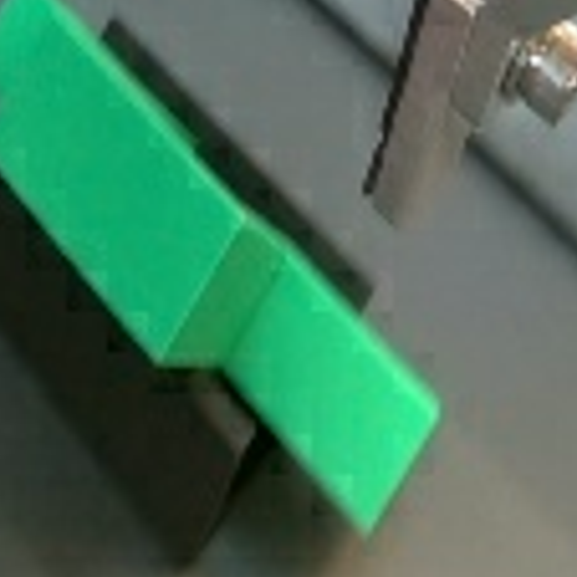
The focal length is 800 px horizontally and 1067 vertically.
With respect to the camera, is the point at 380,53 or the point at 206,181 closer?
the point at 206,181

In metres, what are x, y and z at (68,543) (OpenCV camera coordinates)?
(-0.060, 0.052, 0.220)

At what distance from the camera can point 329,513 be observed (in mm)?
262

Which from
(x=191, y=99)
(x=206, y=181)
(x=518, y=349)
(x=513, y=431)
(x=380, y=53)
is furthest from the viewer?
(x=380, y=53)

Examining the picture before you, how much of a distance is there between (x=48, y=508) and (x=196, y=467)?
46mm

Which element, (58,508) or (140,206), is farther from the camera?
(58,508)

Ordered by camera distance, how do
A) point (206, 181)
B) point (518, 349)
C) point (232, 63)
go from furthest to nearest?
point (232, 63)
point (518, 349)
point (206, 181)

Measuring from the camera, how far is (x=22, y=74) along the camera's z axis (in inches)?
7.08

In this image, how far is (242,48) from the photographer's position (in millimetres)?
373

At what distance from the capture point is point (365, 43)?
0.411 meters

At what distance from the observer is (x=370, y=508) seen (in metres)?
0.217

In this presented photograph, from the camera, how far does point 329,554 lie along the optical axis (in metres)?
0.254

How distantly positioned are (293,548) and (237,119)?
0.148 metres

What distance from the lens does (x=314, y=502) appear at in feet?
0.856

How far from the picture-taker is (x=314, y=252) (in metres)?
0.266

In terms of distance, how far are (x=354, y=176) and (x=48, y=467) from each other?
17.8 cm

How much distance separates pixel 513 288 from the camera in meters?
0.358

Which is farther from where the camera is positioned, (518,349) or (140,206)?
(518,349)

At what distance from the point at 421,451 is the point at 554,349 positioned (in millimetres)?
88

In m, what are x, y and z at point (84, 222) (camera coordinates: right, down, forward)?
(-0.046, -0.011, 0.176)

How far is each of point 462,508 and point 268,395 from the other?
0.093 m

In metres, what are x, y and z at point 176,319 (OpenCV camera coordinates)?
(-0.024, 0.005, 0.171)
